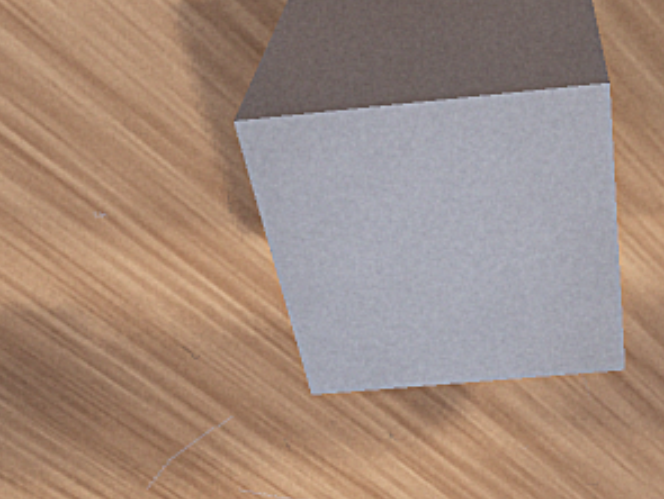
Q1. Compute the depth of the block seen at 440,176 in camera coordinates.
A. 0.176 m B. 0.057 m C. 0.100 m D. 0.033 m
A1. C

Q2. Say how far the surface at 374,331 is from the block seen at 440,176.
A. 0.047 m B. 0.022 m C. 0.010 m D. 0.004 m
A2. B

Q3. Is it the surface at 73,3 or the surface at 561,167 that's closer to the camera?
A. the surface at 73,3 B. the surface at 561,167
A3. B

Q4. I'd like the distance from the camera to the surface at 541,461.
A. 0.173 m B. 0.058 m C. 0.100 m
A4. A

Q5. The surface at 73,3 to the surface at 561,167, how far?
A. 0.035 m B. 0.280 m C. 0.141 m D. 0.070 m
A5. D

